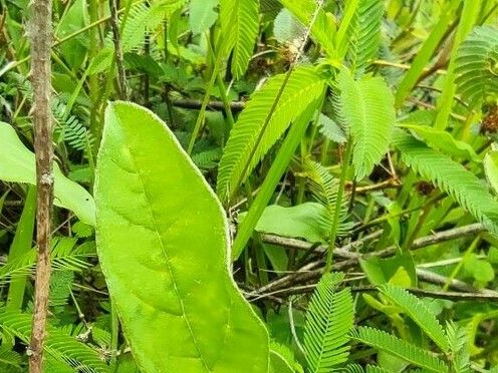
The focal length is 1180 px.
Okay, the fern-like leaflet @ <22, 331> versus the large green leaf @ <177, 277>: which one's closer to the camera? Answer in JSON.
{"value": "large green leaf"}
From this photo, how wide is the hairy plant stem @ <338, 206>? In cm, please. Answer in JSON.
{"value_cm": 0.2}
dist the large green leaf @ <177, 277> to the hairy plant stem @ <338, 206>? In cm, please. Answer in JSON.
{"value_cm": 10.8}
